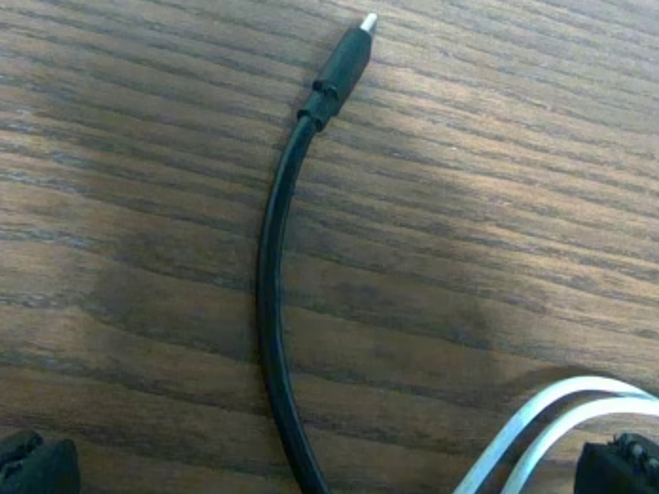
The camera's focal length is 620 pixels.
Work out how far the spot at pixel (635,335) is from the camera's viewpoint. Report lengths in meters. Roughly is fine. Just the number.
=> 0.15
How far is the spot at pixel (231,298) from where the picture was taken, in meters? Roughly is fine. Just the number.
=> 0.12
Need depth of the spot at pixel (487,139) from the camera. Report lengths in meters. Roughly is fine. Just the number.
=> 0.15
Does the spot at pixel (184,262) appear closer to the camera than the spot at pixel (622,192) in this picture? True or false?
=> True
